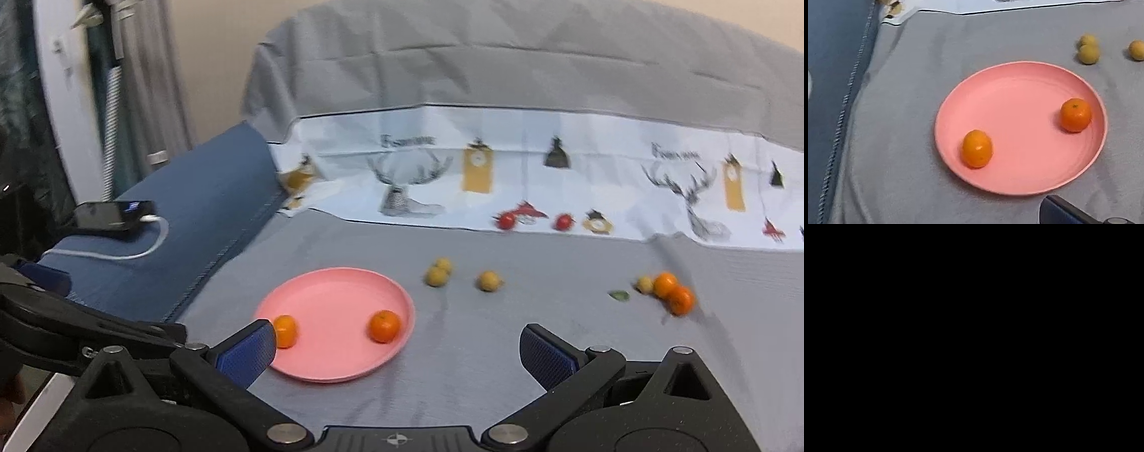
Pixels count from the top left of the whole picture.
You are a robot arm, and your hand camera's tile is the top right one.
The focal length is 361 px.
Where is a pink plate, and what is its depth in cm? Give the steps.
Location: (1012, 169)
Opposite edges: (933, 128), (1108, 128)
Span in the image = 1108 - 933 = 175 px
Real span: about 20.1 cm
Distance = focal length * real span / span in the image = 361 * 20.1 / 175 = 41.5 cm
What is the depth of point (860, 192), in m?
0.382
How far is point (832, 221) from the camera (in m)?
0.363
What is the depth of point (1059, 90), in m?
0.434
